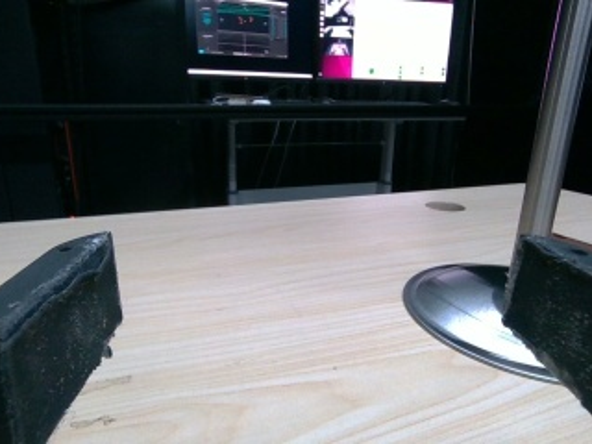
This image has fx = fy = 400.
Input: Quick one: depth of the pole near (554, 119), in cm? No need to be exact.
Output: It's roughly 24 centimeters from the lens.
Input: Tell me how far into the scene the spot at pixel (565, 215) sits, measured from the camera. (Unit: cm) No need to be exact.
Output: Approximately 50 centimeters.
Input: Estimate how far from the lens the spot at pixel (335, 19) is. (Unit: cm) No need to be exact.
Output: The depth is 123 centimeters.
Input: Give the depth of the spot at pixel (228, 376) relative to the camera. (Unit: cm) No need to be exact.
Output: Depth: 21 centimeters.
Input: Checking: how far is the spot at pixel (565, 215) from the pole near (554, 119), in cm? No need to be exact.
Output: 32 centimeters or so.
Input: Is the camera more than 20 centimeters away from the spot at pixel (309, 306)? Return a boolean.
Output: true
